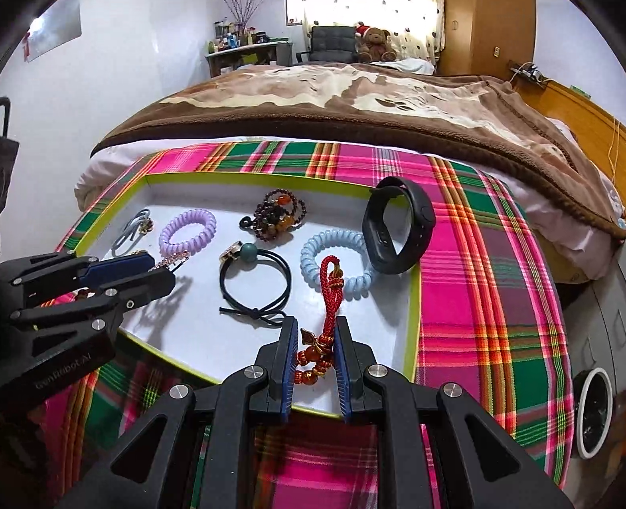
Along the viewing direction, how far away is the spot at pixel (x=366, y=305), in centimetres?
14.6 centimetres
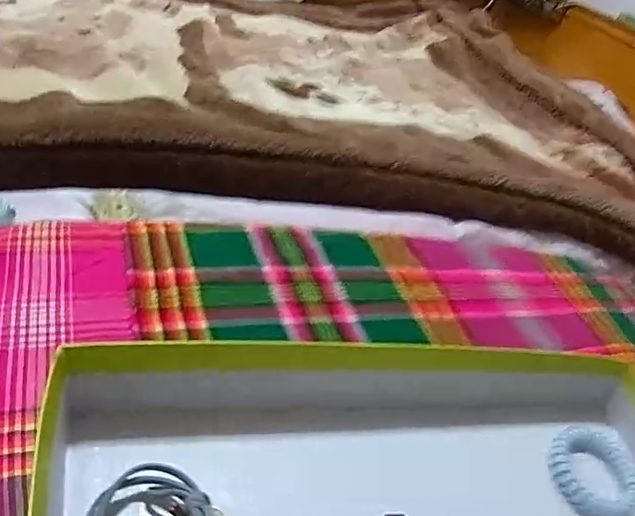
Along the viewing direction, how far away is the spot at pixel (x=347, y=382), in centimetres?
20.5 centimetres
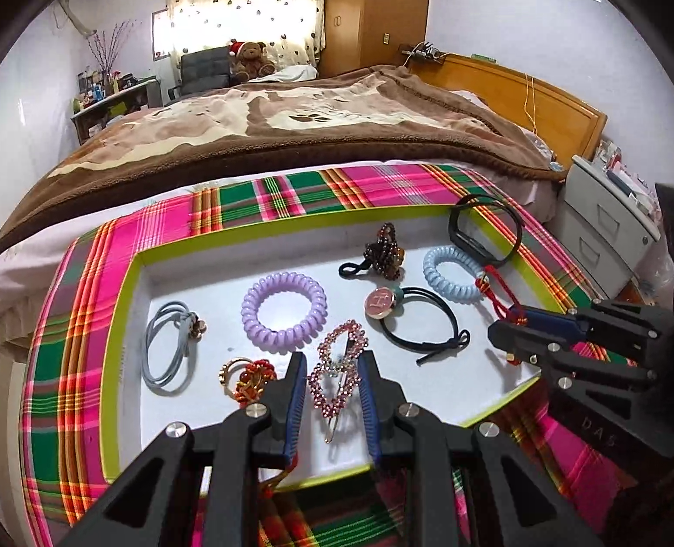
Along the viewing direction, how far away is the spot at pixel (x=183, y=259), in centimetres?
16.3 centimetres
